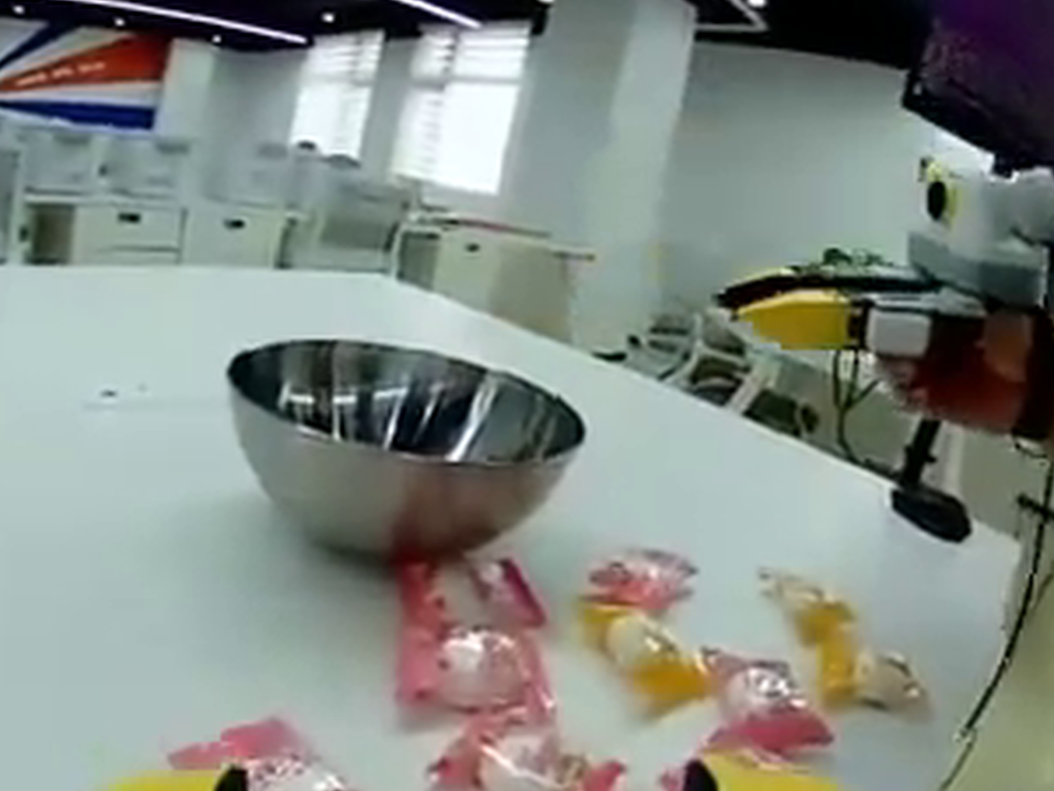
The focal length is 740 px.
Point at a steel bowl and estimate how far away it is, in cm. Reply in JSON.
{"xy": [425, 477], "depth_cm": 32.3}
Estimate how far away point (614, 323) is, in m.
4.64
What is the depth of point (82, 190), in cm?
210.0
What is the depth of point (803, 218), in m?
4.51
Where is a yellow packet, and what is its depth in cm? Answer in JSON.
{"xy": [660, 666], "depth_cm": 32.6}
